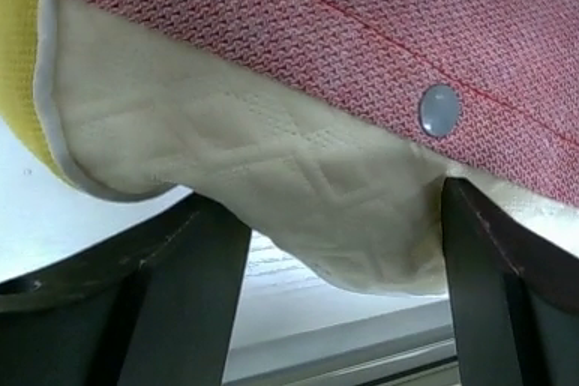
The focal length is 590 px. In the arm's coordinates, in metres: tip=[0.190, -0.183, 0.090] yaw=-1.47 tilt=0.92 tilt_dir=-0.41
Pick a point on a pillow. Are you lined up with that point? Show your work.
Pillow: at (324, 191)
Where the gripper would land if it went straight down: (345, 187)
Error right in the picture ≈ -0.017 m
Error up in the picture ≈ 0.006 m
Picture right, in the arm's axes = (cos(yaw), sin(yaw)) = (cos(-1.47), sin(-1.47)) = (0.101, -0.995)
Picture up, in the arm's axes = (-sin(yaw), cos(yaw)) = (0.995, 0.101)
Move = error right × picture right + error up × picture up = -0.017 × (0.101, -0.995) + 0.006 × (0.995, 0.101) = (0.004, 0.018) m
Goal = tip + move = (0.190, -0.183) + (0.004, 0.018) = (0.194, -0.165) m
Distance to move = √(0.004² + 0.018²) = 0.018 m
Lined up (within 0.02 m)? 0.018 < 0.02, so yes
